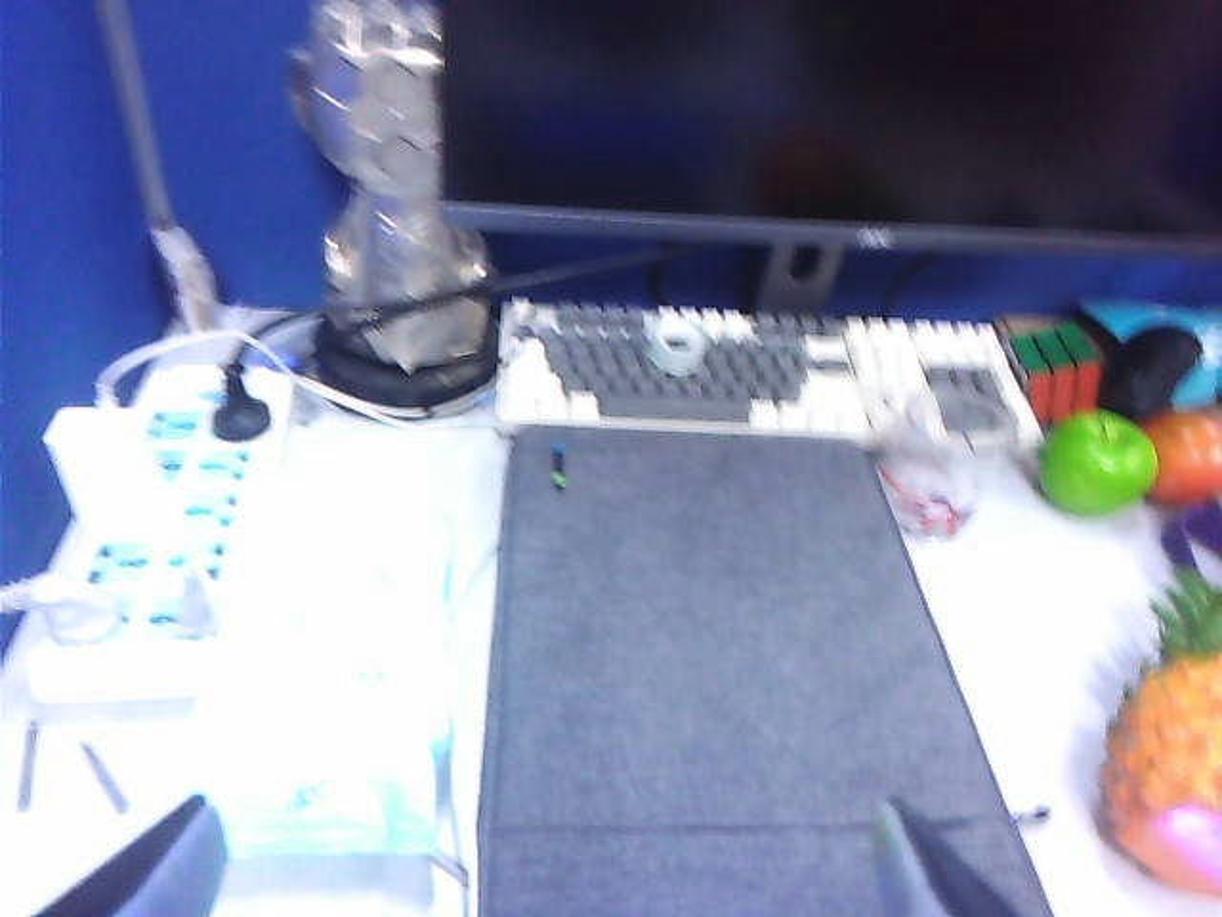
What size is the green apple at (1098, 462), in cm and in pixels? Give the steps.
Real size ≈ 7.8 cm
Edge pixels: (1098, 411), (1098, 512)
Size in the image = 512 - 411 = 101 px
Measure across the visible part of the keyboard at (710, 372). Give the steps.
Real size ≈ 43.3 cm
Edge pixels: (501, 361), (1019, 389)
Size in the image = sqrt((1019 - 501)^2 + (389 - 361)^2) = 519 px
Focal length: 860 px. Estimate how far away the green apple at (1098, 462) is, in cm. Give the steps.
Depth = focal length * real size / size in the image = 860 * 7.8 / 101 = 66.4 cm
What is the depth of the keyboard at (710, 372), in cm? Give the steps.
Depth = focal length * real size / size in the image = 860 * 43.3 / 519 = 71.7 cm
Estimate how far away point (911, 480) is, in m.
0.629
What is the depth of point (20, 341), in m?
0.494
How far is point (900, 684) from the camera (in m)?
0.517
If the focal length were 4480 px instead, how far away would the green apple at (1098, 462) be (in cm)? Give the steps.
Depth = focal length * real size / size in the image = 4480 * 7.8 / 101 = 346.0 cm
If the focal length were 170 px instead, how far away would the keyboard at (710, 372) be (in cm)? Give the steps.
Depth = focal length * real size / size in the image = 170 * 43.3 / 519 = 14.2 cm
